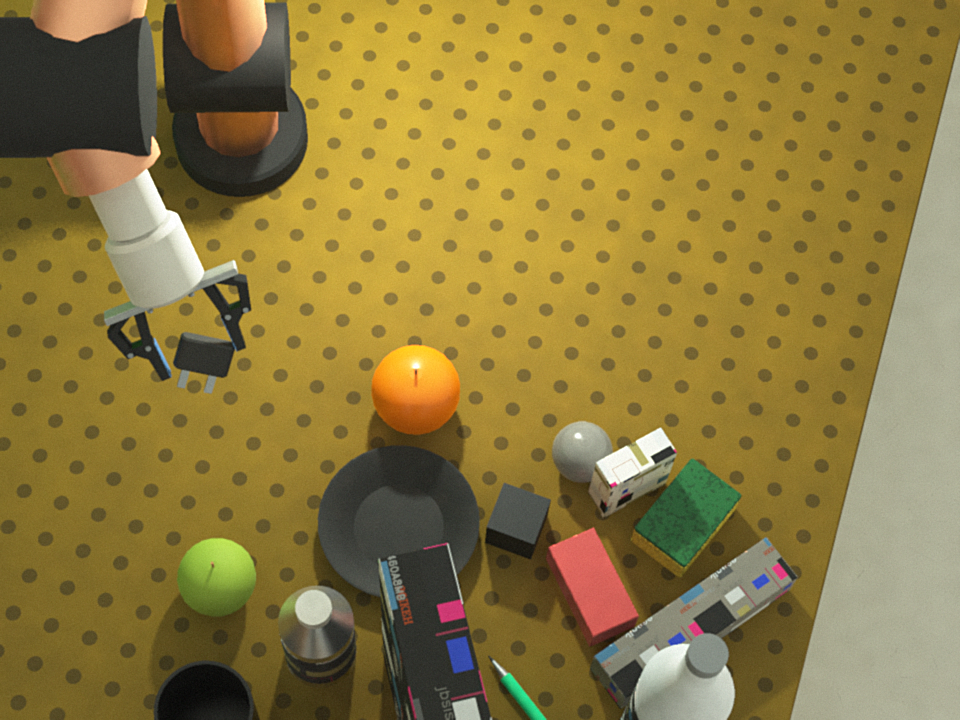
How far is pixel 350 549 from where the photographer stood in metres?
1.69

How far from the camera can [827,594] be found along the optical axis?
244.0 cm

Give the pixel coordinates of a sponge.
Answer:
(685,517)

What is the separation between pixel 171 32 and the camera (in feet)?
5.52

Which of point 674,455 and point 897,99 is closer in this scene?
point 674,455

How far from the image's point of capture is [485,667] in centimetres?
166.0

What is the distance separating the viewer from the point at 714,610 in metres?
1.65

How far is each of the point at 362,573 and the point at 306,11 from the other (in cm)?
62.3

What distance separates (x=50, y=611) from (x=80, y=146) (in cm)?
52.0

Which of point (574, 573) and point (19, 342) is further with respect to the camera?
point (19, 342)

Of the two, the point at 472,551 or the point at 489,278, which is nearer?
the point at 472,551

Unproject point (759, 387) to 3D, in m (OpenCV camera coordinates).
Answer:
(0.270, 0.027, 1.781)

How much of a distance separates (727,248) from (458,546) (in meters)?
0.42

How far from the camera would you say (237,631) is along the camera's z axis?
1.67 m

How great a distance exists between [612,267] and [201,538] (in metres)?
0.48

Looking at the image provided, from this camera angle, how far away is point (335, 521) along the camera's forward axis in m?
1.70

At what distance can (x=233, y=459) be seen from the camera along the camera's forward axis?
1.73 m

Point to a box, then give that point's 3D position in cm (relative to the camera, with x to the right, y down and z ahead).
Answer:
(696, 616), at (19.3, 22.9, 164.3)

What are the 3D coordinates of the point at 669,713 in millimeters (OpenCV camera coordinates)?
(148, 276, 1440)
